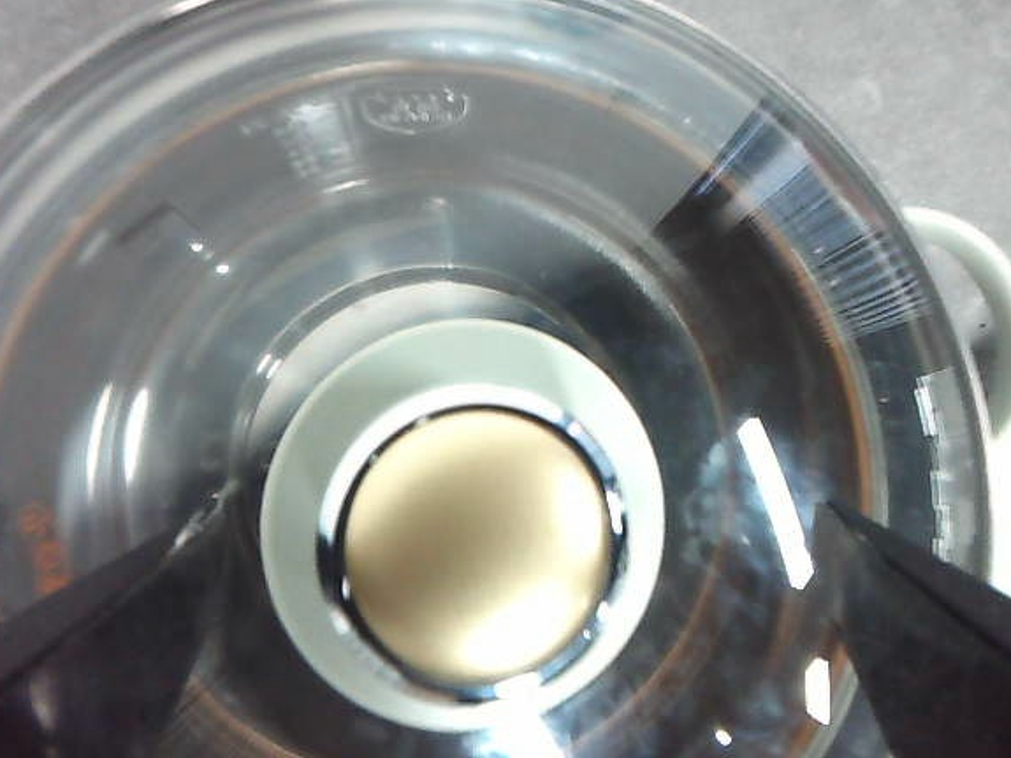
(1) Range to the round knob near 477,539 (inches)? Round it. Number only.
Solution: 5
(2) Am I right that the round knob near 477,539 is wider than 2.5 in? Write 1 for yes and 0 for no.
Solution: 0
